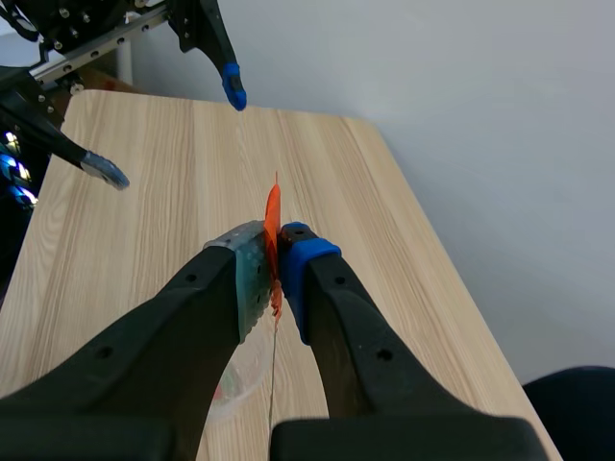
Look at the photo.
1. If you measured from the camera, how much farther would the point at (140, 88) be than the point at (268, 109), in cm?
That's about 25.6 cm.
2. Give me the depth of the point at (398, 442). Report lengths in cm.
Roughly 4.2 cm.
3. Depth reading at the point at (53, 340), in cm?
Looks like 38.0 cm.
4. By what amount is the point at (131, 261) deeper than the point at (15, 104), in cm?
The point at (131, 261) is farther by 25.5 cm.
5. I'd like to know the distance between the point at (131, 261) and the point at (140, 88). Report lengths in cm.
roughly 75.4 cm
6. Guess how far the point at (347, 80) is from the lens. Report lengths in cm.
Depth: 80.6 cm.
